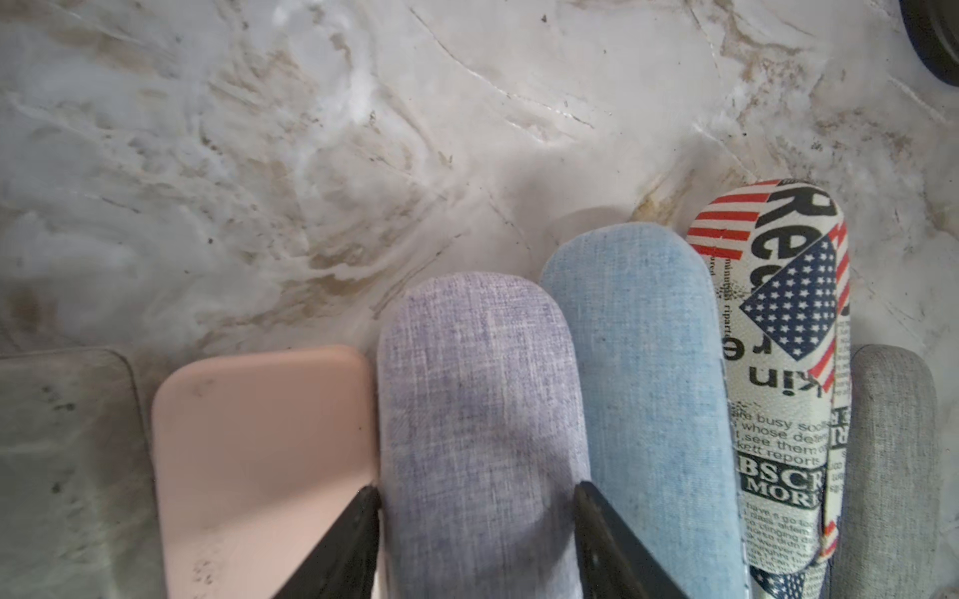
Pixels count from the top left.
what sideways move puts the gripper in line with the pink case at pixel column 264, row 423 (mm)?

left 70 mm

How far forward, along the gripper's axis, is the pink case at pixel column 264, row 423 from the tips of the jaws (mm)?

around 22 mm

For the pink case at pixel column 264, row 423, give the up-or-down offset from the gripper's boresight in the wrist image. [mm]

up 6 mm

